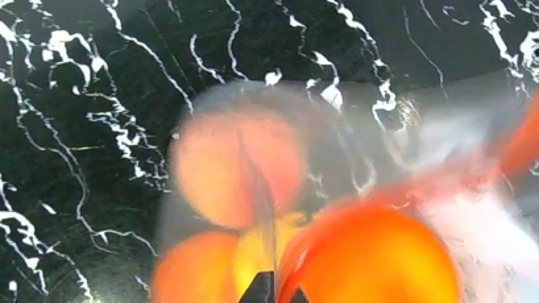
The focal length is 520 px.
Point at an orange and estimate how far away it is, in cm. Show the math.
Pixel: (239, 161)
Edge pixels: (175, 179), (306, 156)
Size in pixels = √((306 − 175)² + (179 − 156)²) = 133 px
Real size ≈ 9.9 cm
Distance = focal length × real size / size in pixels = 520 × 9.9 / 133 = 38.7 cm
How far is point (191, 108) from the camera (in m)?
0.38
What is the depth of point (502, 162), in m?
0.42
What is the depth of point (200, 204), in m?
0.38
